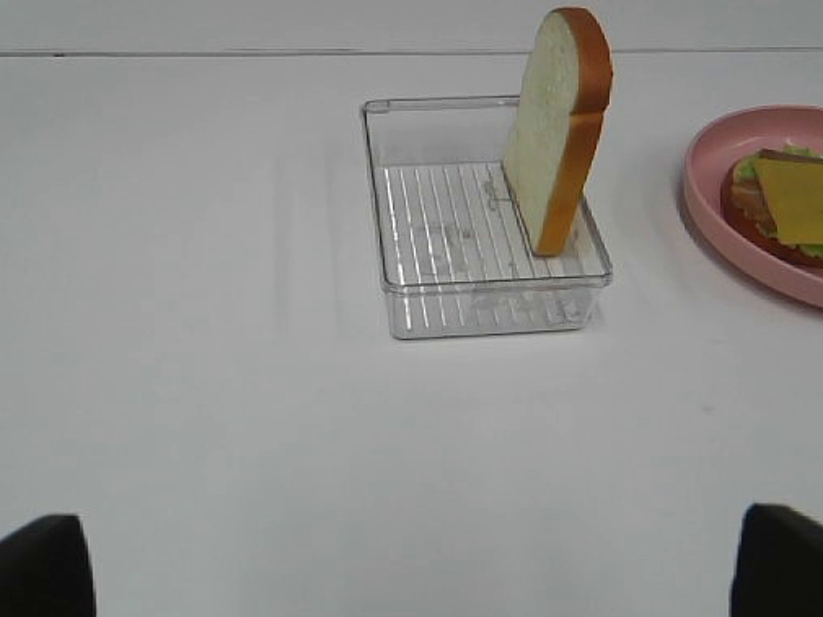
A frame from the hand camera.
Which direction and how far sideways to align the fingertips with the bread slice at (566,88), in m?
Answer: right 0.094 meters
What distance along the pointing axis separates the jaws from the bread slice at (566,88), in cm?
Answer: 38.5 centimeters
